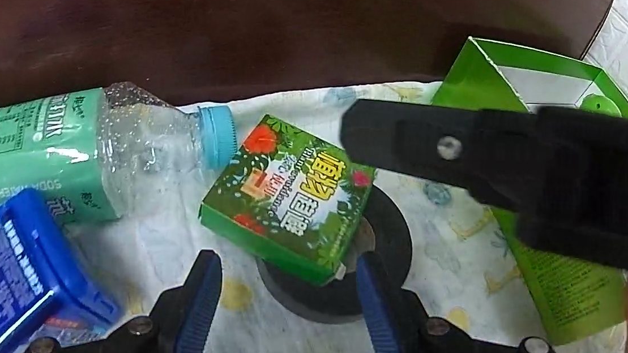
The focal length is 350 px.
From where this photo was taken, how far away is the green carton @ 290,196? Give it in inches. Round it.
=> 5 in
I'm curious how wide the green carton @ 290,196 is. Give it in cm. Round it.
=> 6 cm
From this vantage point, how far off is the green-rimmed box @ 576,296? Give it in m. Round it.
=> 0.14 m
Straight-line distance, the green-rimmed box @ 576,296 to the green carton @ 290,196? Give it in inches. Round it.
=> 7 in
